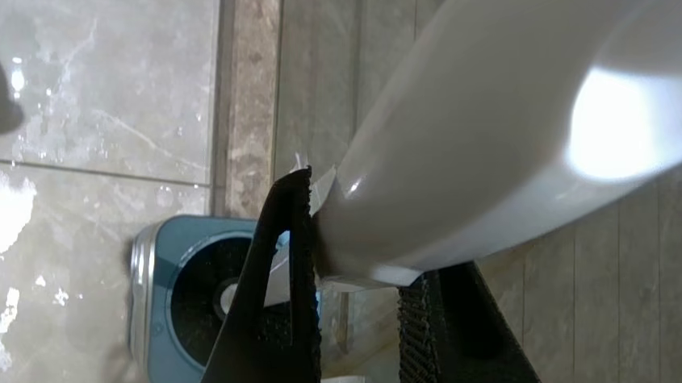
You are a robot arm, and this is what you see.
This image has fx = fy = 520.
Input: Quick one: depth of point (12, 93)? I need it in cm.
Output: 39.9 cm
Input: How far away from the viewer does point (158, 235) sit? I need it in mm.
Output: 278 mm
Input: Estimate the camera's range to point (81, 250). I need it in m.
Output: 0.406 m
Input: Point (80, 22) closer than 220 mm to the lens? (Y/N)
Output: N
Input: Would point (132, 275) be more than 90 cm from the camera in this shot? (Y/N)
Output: N
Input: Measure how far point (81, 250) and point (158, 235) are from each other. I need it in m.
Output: 0.170 m
